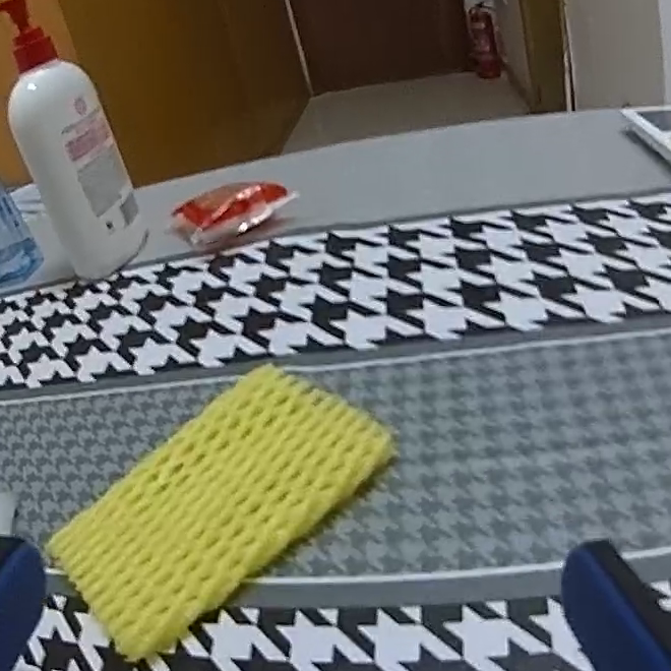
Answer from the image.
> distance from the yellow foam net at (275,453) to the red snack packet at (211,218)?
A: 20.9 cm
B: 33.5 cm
A
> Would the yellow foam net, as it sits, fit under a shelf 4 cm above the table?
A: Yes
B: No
A
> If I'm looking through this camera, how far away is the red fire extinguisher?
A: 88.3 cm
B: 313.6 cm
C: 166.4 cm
B
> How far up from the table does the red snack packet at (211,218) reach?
2.8 cm.
